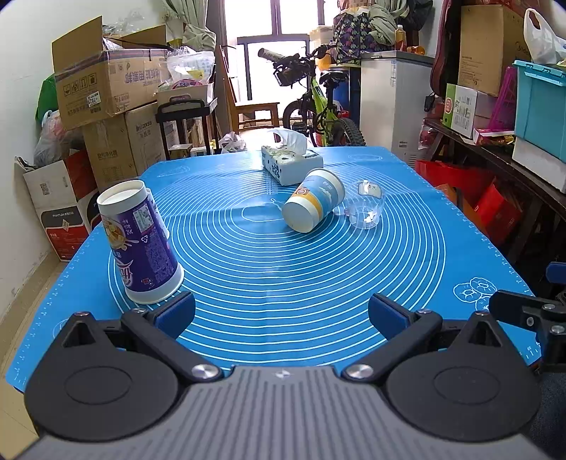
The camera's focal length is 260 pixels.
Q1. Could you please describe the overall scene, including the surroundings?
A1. A blue surface patterned with thin white curved lines holds several items, including an upright purple and white cylinder, a cylindrical container on its side, a transparent object and a tissue box. Cardboard boxes, a bicycle and assorted belongings fill the room behind it. Part of a black gripper is visible in the foreground.

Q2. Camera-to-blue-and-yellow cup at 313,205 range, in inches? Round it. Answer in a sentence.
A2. The camera is separated from the blue-and-yellow cup at 313,205 by 13 inches.

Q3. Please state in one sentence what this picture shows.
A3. The picture shows a black gripper facing a blue tabletop with a few household items on it in a cluttered room.

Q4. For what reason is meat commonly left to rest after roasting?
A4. Resting helps the meat retain its juices when it is carved.

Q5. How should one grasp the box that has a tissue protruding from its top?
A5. Gently by its sides, without crushing it.

